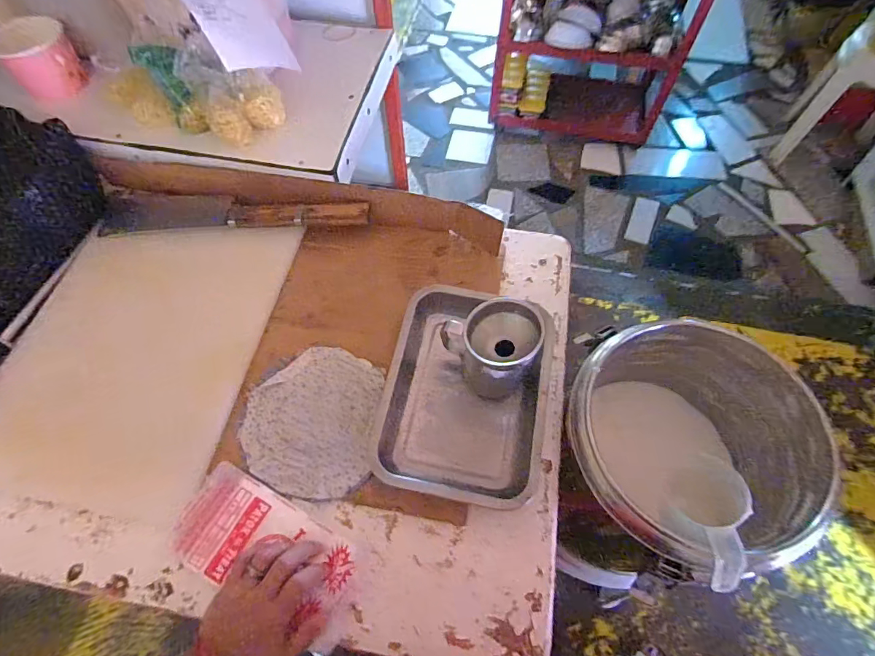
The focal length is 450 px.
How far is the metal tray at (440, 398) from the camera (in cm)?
55.0
